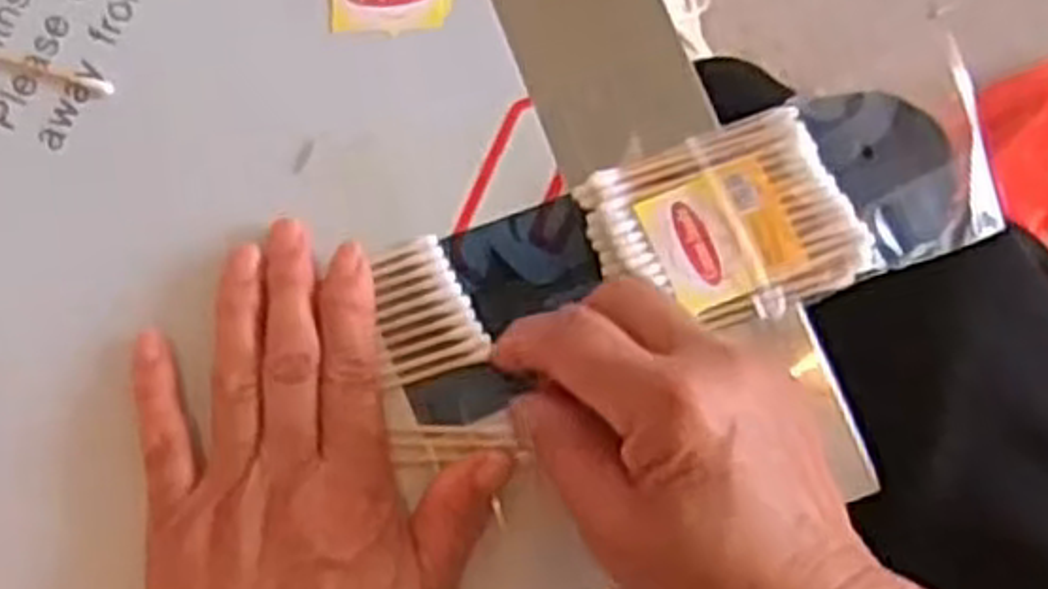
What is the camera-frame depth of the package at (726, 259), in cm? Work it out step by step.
Opposite edges: (387, 376), (984, 141)
Actual span parallel to the image plane ≈ 21.1 cm
Span in the image = √((984 - 387)² + (376 - 141)²) = 642 px
Focal length ≈ 1250 px
Distance = focal length × actual span / span in the image = 1250 × 21.1 / 642 = 41.1 cm
